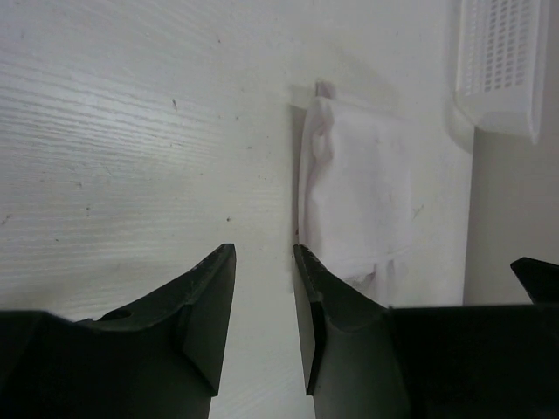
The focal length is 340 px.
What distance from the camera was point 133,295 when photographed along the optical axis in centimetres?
16.7

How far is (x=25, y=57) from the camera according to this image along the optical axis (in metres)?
0.129

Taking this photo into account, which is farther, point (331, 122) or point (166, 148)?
point (331, 122)

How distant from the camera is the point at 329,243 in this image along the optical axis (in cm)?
27.0

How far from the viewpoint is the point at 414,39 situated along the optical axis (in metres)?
0.414

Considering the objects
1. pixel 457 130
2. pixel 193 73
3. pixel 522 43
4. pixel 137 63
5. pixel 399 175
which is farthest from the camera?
pixel 457 130

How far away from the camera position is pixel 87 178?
148mm

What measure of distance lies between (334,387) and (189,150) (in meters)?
0.150

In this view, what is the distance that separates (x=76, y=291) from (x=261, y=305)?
12.3cm

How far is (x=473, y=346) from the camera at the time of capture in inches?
1.22

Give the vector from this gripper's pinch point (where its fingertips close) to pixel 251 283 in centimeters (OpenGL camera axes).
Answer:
(-0.9, -3.0, -8.0)

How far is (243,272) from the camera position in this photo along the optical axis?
0.730 ft

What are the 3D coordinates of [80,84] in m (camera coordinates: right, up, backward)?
(-0.082, 0.055, -0.143)

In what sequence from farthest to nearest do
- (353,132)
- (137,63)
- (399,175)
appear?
1. (399,175)
2. (353,132)
3. (137,63)

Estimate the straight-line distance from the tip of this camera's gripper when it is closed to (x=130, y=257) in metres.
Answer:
0.066

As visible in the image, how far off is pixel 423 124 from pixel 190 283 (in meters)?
0.445

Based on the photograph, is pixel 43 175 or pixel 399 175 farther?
pixel 399 175

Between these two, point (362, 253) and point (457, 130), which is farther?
point (457, 130)

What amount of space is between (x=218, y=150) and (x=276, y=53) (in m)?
0.086

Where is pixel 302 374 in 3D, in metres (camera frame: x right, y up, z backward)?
(0.025, -0.132, -0.281)

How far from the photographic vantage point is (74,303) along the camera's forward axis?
14.7cm

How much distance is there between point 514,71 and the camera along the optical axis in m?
0.487

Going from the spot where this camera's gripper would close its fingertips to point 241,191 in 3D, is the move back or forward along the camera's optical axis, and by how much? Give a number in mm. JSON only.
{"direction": "forward", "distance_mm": 67}

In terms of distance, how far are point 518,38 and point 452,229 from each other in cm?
30.3

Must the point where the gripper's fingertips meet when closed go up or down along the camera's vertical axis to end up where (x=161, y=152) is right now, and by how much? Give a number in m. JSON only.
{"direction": "up", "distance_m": 0.048}

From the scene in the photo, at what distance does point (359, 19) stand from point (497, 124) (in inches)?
16.41

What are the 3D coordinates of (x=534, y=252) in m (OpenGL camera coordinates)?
(0.506, -0.074, -0.652)
